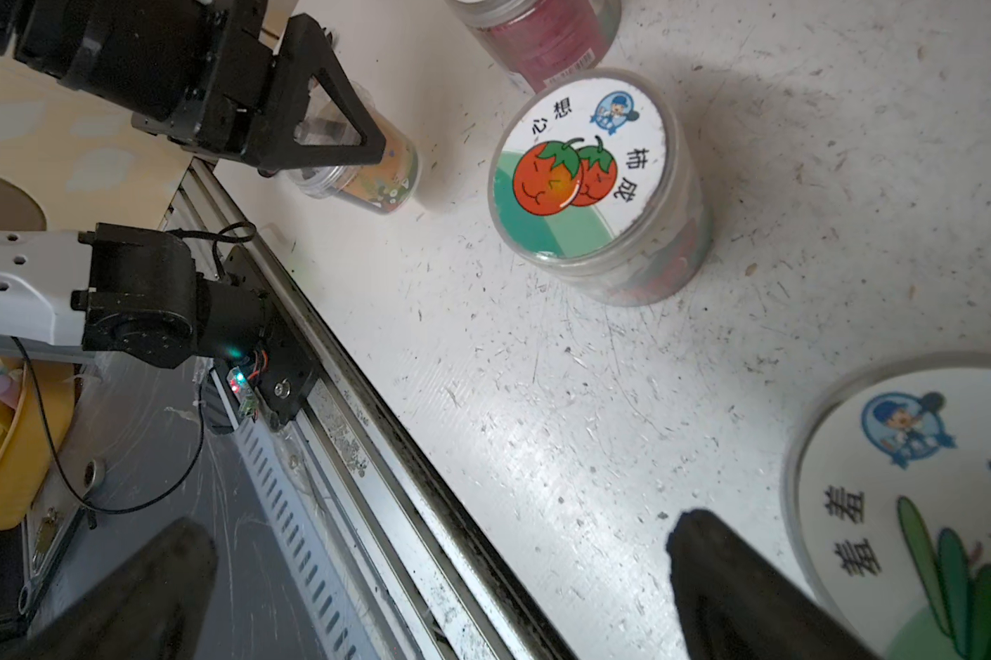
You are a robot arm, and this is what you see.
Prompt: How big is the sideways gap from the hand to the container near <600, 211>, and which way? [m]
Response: 0.064 metres right

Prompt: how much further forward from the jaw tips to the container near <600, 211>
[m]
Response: 0.113 metres

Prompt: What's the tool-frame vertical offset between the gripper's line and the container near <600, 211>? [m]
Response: 0.027 metres up

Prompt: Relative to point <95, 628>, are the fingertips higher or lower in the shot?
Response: higher

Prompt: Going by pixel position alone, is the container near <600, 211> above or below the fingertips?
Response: above

